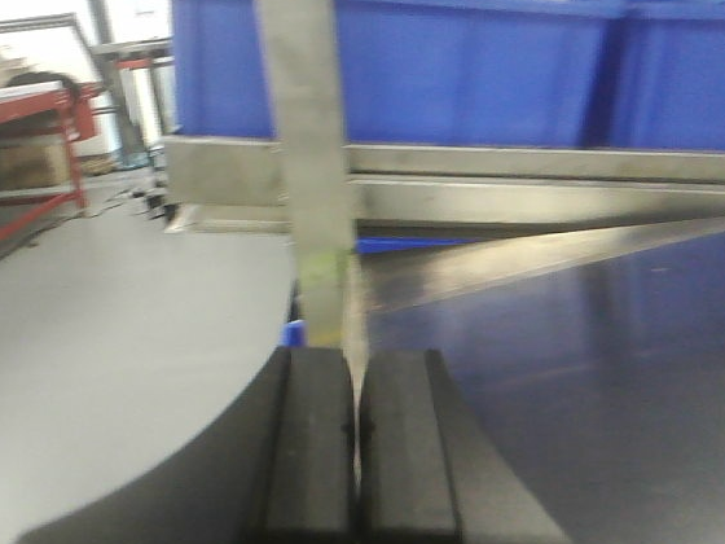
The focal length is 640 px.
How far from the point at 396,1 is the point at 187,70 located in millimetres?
219

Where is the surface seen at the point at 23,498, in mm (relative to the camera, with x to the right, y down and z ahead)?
(-802, 535, 1520)

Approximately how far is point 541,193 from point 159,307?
213.6 centimetres

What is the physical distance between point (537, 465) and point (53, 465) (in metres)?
1.61

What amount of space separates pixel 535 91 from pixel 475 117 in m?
0.06

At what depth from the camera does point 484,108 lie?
661 millimetres

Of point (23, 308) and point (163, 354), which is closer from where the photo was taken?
point (163, 354)

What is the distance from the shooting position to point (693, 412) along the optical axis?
37.8 cm

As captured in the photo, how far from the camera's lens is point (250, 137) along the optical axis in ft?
2.03

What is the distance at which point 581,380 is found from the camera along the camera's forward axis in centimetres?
41.1

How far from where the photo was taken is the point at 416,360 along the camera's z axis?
0.11 metres

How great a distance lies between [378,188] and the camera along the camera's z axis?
0.63 meters

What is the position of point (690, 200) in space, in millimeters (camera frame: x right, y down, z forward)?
(359, -79, 719)

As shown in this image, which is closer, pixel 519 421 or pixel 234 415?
pixel 234 415

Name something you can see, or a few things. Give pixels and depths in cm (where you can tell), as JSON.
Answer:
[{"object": "steel shelf post", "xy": [306, 156], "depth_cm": 62.9}, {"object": "red rack", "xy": [4, 114]}]

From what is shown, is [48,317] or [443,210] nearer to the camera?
[443,210]

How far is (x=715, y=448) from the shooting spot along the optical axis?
1.146 ft

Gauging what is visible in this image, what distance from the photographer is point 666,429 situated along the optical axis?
14.34 inches
